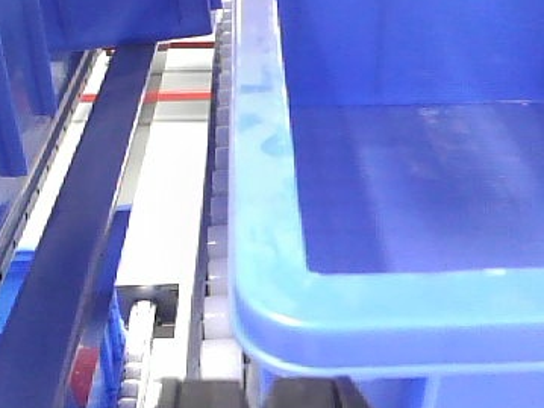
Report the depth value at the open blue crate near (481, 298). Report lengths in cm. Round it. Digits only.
15
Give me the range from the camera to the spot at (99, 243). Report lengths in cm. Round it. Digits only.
43
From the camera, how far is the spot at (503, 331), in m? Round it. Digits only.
0.15
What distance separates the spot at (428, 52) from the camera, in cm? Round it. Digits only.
59
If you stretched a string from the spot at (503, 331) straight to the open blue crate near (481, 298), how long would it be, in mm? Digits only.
8
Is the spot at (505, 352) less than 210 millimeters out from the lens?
yes
